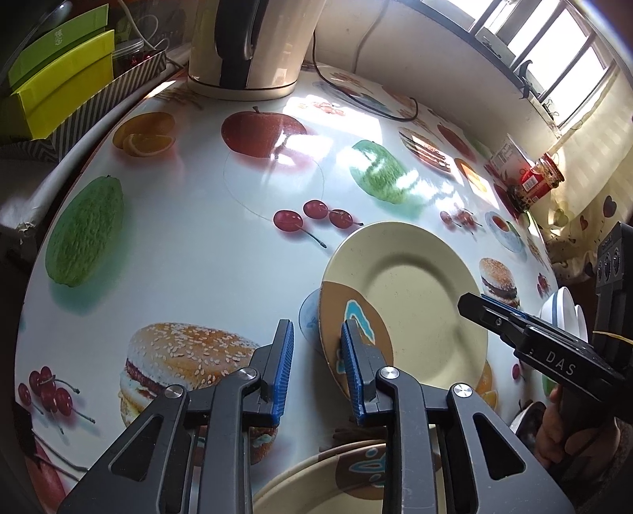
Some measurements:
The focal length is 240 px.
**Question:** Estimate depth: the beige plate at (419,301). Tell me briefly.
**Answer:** Depth: 16.3 cm.

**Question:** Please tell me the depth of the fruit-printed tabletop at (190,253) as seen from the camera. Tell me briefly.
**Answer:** Maybe 13.6 cm.

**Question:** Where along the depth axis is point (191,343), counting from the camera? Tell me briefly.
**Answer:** Looks like 11.7 cm.

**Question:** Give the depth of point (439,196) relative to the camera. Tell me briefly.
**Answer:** Somewhere near 24.8 cm.

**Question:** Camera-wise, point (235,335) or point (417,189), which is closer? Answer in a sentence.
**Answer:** The closer one is point (235,335).

